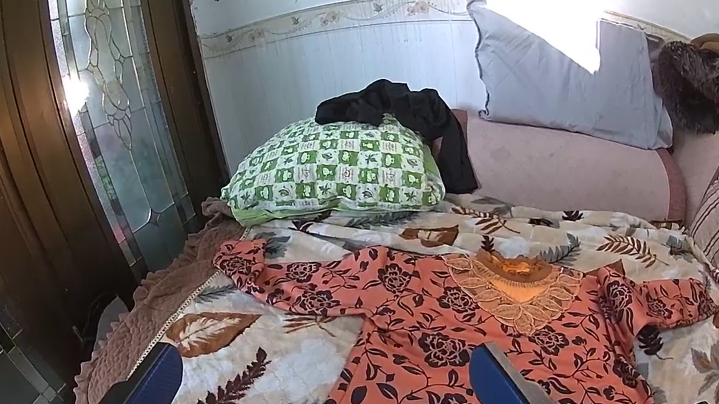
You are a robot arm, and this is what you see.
**Question:** How big is the green-and-white patterned pillow along its longest side?
(A) 88.2 cm
(B) 49.6 cm
**Answer:** B

**Question:** How far is the green-and-white patterned pillow at (311, 168) located from the grey cushion at (534, 85)?
(A) 64.3 cm
(B) 39.3 cm
**Answer:** A

**Question:** Depth to the grey cushion, please.
(A) 69.8 cm
(B) 119.7 cm
(C) 40.7 cm
**Answer:** A

